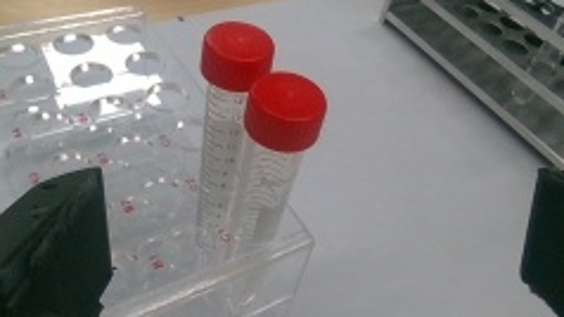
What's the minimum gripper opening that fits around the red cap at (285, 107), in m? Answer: 0.019 m
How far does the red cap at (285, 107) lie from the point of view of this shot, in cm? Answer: 13.0 cm
